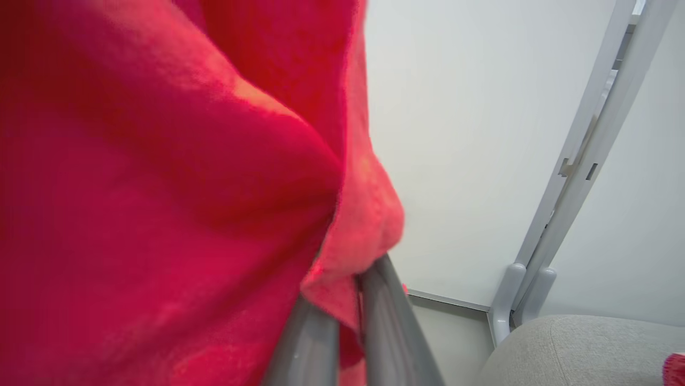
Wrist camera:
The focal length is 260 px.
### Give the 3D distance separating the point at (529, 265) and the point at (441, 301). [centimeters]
About 24.3 cm.

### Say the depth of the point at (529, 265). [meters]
About 0.633 m.

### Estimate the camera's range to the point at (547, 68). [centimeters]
About 44.6 cm.

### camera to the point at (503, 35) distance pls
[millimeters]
About 438 mm.

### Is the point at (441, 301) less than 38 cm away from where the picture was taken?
No.

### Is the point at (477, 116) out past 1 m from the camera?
No.

